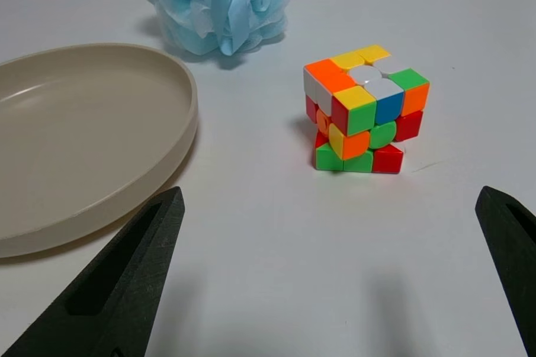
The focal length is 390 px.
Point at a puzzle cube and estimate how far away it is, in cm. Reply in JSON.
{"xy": [367, 92], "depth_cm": 22.2}
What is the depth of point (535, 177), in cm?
25.3
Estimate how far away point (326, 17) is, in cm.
43.4
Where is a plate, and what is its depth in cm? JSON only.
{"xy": [54, 137], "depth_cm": 29.3}
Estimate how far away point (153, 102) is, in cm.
31.4
